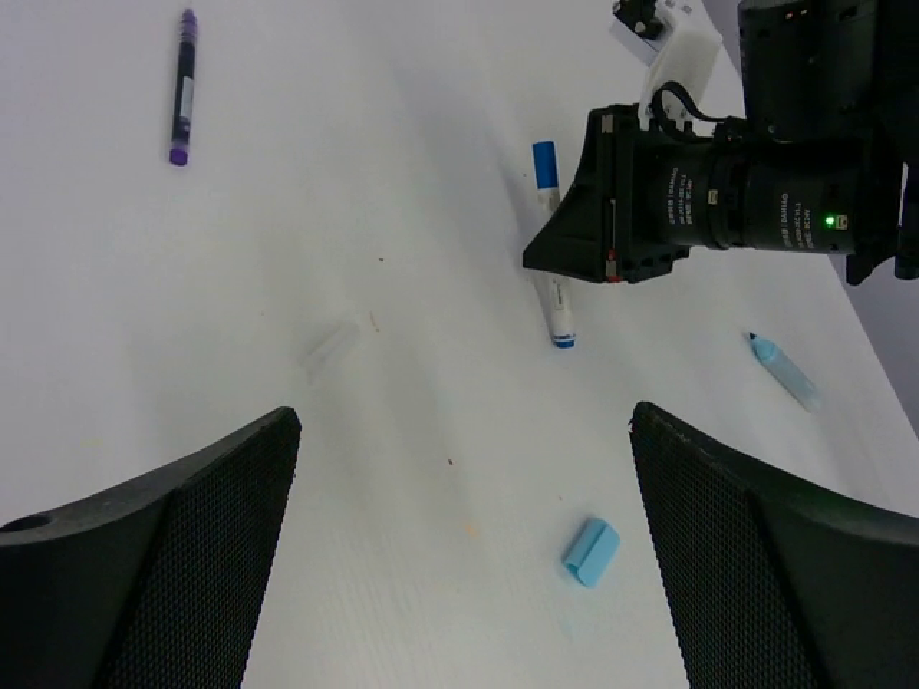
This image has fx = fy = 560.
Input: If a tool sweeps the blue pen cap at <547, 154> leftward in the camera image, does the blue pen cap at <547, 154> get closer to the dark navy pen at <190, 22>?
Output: yes
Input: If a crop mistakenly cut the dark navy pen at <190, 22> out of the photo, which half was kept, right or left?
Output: right
